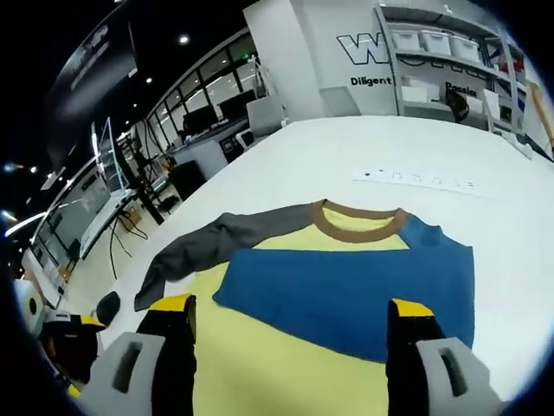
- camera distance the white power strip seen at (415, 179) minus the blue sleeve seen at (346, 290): 11 cm
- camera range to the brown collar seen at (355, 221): 24 cm
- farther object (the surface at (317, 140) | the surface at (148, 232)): the surface at (148, 232)
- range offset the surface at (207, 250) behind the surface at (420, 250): 10 cm
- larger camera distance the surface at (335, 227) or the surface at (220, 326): the surface at (335, 227)
